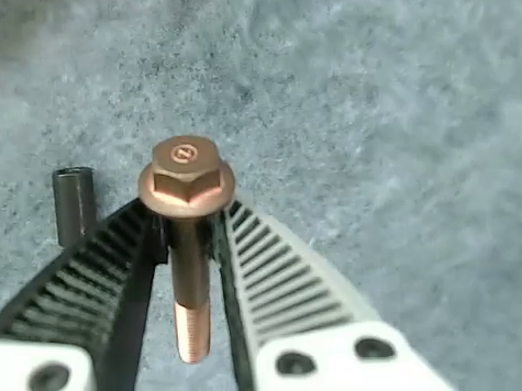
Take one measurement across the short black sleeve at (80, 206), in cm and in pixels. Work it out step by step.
Real size ≈ 1.8 cm
Endpoints: (55, 208), (96, 205)
Size in pixels = √((96 − 55)² + (208 − 205)²) = 41 px
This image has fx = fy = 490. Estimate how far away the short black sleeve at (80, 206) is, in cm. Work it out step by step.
Distance from the camera = focal length × real size / size in pixels = 490 × 1.8 / 41 = 21.5 cm
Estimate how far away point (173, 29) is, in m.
0.221
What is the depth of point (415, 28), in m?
0.205
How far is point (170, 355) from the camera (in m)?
0.236
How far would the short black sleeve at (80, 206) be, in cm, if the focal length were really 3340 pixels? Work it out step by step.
Distance from the camera = focal length × real size / size in pixels = 3340 × 1.8 / 41 = 146.6 cm
